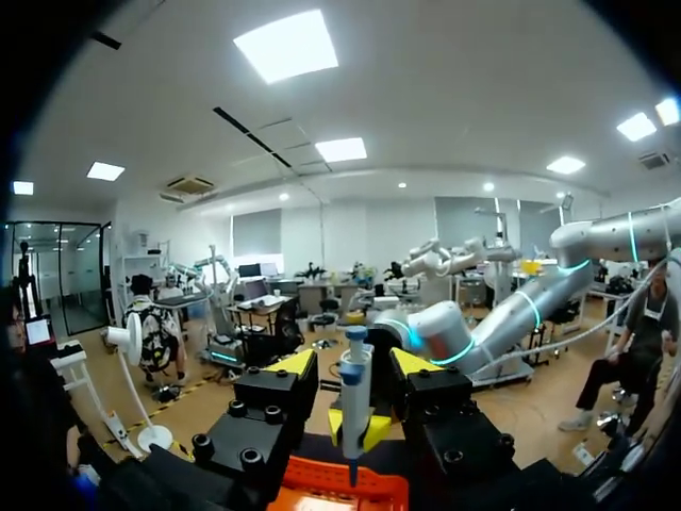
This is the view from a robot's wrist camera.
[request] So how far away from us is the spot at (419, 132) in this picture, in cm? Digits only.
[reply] 222.7
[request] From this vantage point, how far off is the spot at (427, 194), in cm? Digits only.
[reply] 454.1
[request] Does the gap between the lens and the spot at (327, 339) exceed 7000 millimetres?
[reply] no
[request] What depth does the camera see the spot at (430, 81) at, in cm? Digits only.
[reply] 129.7
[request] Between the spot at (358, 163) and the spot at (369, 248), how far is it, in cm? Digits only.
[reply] 200.8
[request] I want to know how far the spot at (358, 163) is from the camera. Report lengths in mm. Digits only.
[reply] 3206
